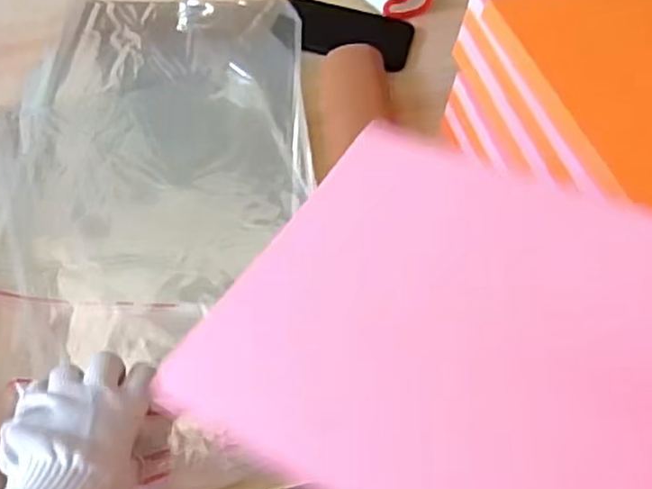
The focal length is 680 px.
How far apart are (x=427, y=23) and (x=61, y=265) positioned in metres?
0.47

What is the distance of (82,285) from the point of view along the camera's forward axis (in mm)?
562

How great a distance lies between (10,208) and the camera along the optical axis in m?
0.59

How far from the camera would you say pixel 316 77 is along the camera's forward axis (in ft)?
2.31

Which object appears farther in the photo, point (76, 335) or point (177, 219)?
point (177, 219)

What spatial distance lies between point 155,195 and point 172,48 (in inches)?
7.08

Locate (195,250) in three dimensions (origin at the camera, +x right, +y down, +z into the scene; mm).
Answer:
(-115, 5, 598)

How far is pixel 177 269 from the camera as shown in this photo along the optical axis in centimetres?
58.6

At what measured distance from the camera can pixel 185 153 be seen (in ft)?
2.11

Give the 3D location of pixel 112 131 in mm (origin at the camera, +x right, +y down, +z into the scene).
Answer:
(-203, -108, 641)

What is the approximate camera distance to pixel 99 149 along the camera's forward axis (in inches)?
24.78

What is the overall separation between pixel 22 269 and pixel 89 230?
0.07 meters

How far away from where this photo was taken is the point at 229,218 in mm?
615

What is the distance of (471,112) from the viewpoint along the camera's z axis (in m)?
0.62

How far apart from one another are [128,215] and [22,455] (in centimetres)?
25.2

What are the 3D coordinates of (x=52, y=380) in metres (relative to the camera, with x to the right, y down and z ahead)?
(-0.186, 0.092, 0.458)

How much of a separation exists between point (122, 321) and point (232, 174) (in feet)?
0.57

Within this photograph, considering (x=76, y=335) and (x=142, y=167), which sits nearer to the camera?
(x=76, y=335)

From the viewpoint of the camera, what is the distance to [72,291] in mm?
557

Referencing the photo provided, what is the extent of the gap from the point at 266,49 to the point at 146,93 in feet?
0.44
